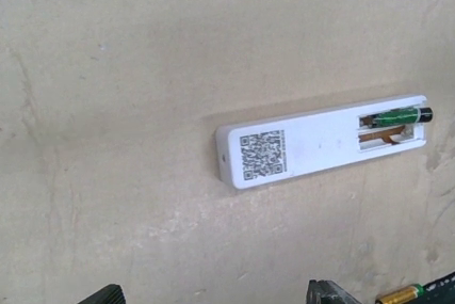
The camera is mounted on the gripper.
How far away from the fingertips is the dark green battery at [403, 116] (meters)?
0.207

